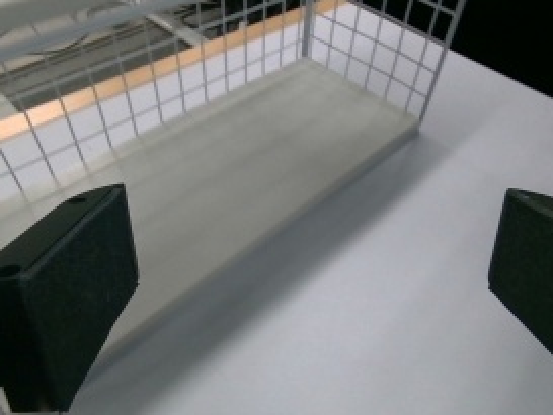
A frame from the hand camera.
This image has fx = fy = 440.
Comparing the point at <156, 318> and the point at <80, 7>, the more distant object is the point at <156, 318>.
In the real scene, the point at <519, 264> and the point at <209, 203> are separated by 26.2 centimeters, point to point.
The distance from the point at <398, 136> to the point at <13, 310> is 37.8 centimeters.
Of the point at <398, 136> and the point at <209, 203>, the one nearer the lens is the point at <209, 203>.
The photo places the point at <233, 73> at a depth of 47.2 centimeters.
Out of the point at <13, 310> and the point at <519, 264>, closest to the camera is the point at <13, 310>.
